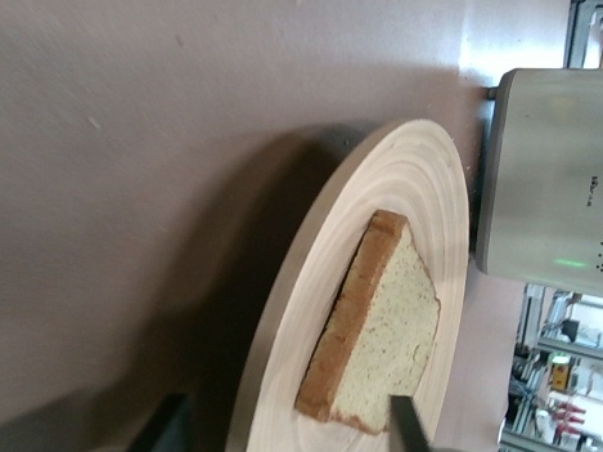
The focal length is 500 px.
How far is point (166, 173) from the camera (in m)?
0.166
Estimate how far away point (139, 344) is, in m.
0.168
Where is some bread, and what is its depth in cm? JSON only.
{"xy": [373, 326], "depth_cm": 24.9}
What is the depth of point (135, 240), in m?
0.160
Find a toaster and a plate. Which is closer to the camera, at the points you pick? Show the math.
Toaster: pixel (567, 178), depth ≈ 52.0 cm
Plate: pixel (289, 448), depth ≈ 23.2 cm
Comparison: 23.2 < 52.0
Closer to the camera: plate
